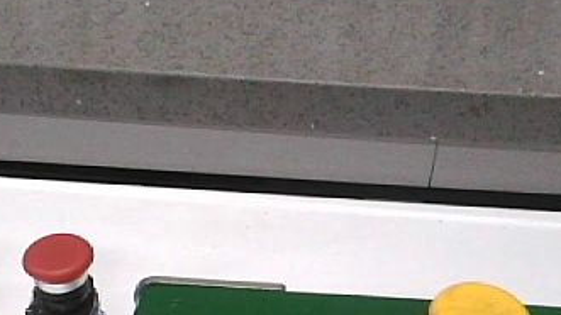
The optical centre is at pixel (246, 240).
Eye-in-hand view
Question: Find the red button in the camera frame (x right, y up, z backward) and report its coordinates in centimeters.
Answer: (-10.3, -1.0, -45.7)

